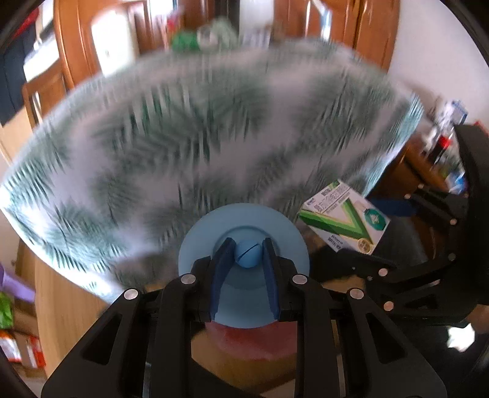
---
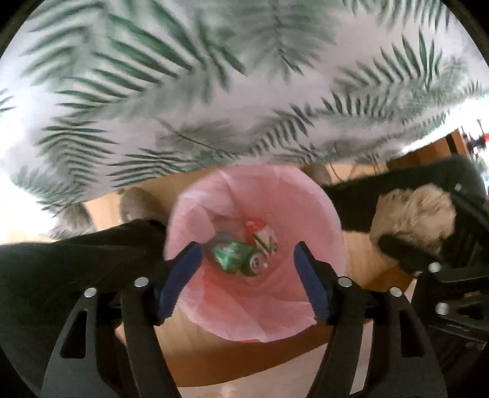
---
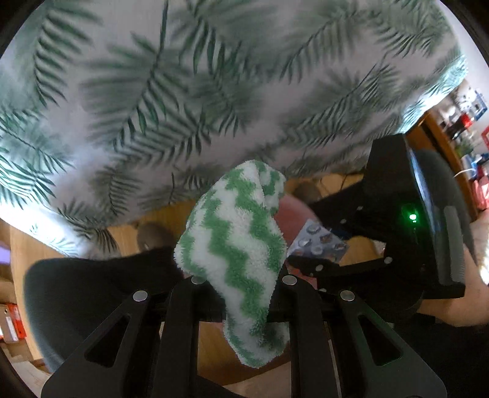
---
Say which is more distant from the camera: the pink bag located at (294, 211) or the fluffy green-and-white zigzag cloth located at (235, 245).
the pink bag

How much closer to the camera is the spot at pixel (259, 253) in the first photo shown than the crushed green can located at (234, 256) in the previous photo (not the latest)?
31.3 cm

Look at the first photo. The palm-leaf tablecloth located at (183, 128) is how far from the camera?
around 15.4 cm

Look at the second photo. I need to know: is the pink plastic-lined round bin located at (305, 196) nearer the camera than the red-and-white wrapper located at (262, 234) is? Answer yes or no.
yes

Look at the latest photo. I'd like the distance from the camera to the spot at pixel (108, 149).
around 14.2 cm

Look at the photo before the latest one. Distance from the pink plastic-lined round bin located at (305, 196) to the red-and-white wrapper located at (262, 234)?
around 19.2 cm

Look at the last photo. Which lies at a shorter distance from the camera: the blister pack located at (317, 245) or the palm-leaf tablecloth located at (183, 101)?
the palm-leaf tablecloth

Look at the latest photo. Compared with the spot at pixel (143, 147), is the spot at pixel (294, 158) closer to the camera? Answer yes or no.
no

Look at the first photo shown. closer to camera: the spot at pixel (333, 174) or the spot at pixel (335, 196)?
the spot at pixel (335, 196)

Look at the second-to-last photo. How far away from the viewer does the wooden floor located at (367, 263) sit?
around 62.5 cm

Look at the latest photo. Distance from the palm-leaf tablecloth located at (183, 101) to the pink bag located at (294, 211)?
around 31.7 cm

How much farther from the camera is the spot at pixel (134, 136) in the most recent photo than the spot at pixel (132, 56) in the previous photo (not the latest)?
8.0 cm

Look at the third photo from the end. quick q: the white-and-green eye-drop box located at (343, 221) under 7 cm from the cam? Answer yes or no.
no

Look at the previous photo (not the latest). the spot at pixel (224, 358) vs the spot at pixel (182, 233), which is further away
the spot at pixel (224, 358)

